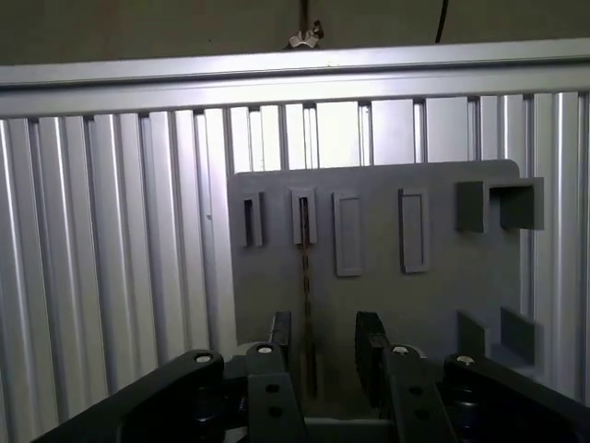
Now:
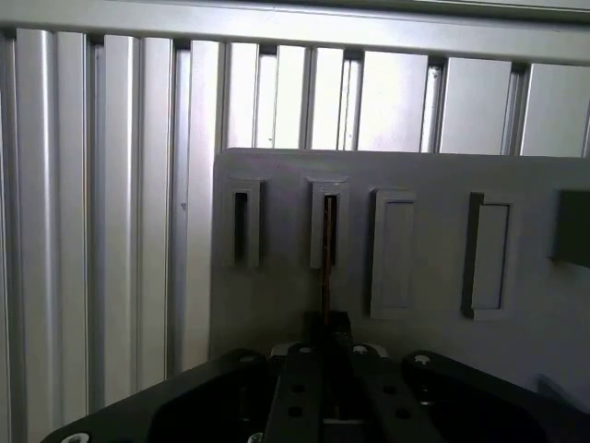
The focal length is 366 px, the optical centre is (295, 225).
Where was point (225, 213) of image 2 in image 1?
[237, 217]
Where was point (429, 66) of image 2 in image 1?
[360, 107]
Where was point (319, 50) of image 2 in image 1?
[286, 106]
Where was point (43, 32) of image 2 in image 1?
[110, 115]
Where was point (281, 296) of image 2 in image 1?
[279, 268]
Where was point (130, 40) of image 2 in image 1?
[165, 113]
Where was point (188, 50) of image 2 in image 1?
[203, 114]
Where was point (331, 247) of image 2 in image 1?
[307, 232]
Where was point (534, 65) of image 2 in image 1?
[427, 99]
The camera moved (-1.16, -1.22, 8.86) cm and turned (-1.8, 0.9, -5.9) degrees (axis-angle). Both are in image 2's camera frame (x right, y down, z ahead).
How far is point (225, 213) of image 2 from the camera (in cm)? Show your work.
In image 1: (237, 217)
Lens distortion: small
Corrected for the turn = (237, 217) rotated by (1.8, -0.9, 5.9) degrees = (233, 199)
Shift in y = 199 − 213 = -14 px
Pixels from centre = 199 − 225 = -26 px
Depth = (focal length × move down − pixels from centre × move ahead) ÷ shift = (366 × (-1.22) − (-26) × 8.86) ÷ (-14) = (-446.52 − (-230.36)) ÷ (-14) = -216.16 ÷ (-14) = 15.4 cm
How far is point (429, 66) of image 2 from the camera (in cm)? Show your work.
In image 1: (360, 107)
Lens distortion: small
Corrected for the turn = (360, 107) rotated by (1.8, -0.9, 5.9) degrees = (367, 102)
Shift in x = 367 − 429 = -62 px
Pixels from centre = 367 − 295 = 72 px
Depth = (focal length × move right − pixels from centre × move ahead) ÷ shift = (366 × (-1.16) − 72 × 8.86) ÷ (-62) = (-424.56 − 637.92) ÷ (-62) = -1062.48 ÷ (-62) = 17.1 cm
